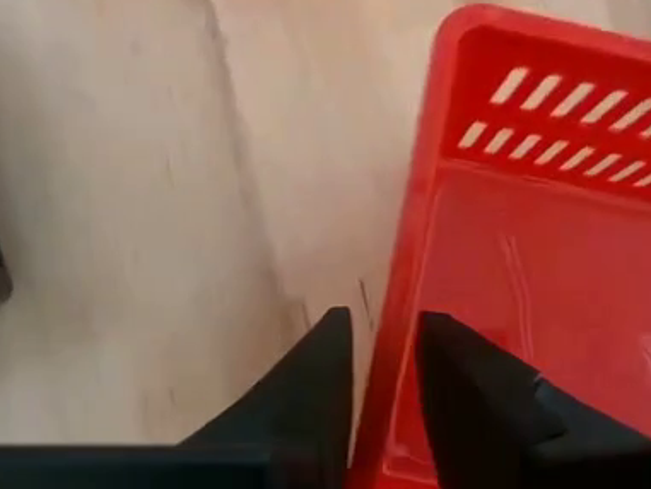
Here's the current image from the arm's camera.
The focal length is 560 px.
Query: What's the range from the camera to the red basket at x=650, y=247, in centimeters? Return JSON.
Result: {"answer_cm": 14.3}
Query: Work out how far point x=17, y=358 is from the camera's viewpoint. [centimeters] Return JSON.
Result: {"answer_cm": 14.5}
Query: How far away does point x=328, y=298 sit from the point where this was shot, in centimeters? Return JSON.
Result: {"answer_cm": 14.9}
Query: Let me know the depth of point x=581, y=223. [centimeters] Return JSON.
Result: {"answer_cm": 14.3}
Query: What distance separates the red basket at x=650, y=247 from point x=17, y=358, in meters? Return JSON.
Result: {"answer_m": 0.167}
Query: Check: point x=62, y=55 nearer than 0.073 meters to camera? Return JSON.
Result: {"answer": false}
